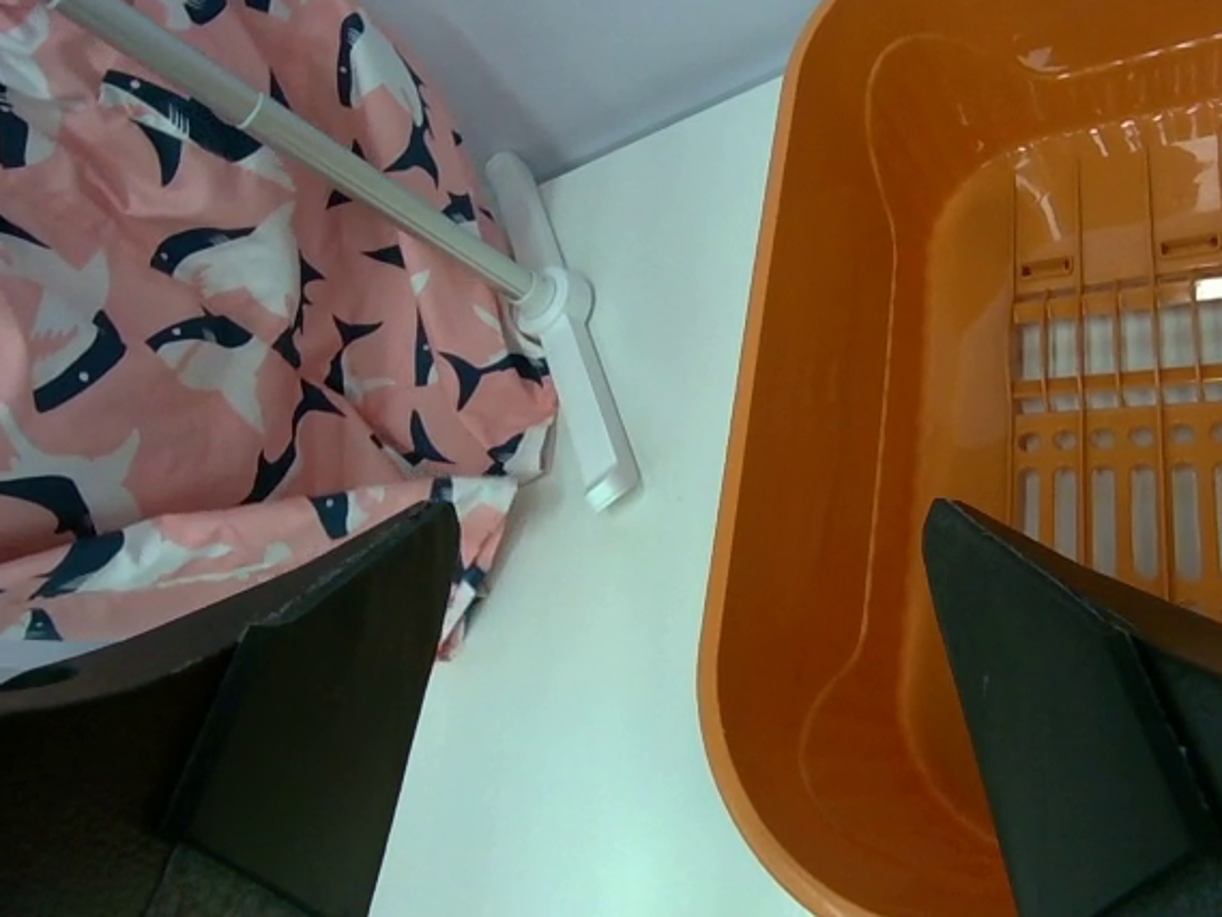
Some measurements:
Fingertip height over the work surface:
28.8 cm.
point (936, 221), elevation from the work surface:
3.3 cm.
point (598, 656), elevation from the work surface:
0.0 cm.
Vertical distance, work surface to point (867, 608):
6.3 cm.
